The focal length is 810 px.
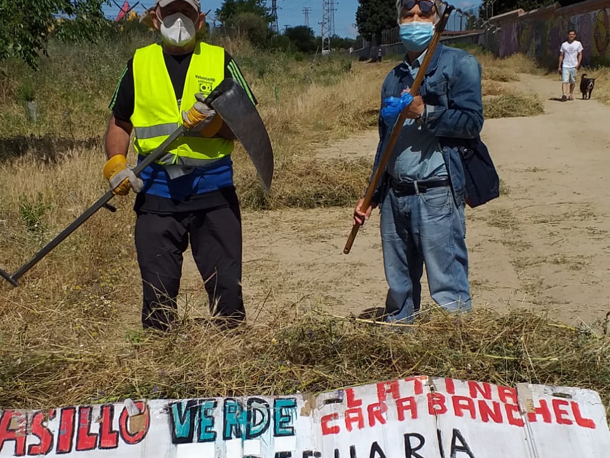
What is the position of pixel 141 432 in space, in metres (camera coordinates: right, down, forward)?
(-0.57, 0.71, 2.78)

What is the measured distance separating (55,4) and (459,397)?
11614mm

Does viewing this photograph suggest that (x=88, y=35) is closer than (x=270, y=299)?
No

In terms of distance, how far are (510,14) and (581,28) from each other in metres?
13.4

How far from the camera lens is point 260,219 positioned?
379 inches

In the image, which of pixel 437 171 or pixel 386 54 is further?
pixel 386 54

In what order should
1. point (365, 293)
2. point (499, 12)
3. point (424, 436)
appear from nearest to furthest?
point (424, 436), point (365, 293), point (499, 12)

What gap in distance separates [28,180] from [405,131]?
683 centimetres

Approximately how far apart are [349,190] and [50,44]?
17.4 m

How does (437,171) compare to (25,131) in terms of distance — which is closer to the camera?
(437,171)

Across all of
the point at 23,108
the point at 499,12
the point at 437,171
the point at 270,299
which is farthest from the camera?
the point at 499,12

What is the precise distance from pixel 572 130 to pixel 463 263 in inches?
491

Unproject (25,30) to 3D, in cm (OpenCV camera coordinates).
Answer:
(-422, -297, 1238)

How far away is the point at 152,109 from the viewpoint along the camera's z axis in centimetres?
381

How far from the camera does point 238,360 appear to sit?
316cm

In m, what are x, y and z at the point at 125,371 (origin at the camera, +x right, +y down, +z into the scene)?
(-0.70, 0.55, 3.11)

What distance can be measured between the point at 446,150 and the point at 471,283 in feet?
9.58

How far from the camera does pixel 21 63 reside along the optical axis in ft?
71.7

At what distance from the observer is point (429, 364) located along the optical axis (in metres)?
3.11

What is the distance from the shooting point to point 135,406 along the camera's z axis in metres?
2.85

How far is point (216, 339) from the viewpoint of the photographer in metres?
3.27

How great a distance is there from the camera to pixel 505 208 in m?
9.52

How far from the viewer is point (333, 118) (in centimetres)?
1736
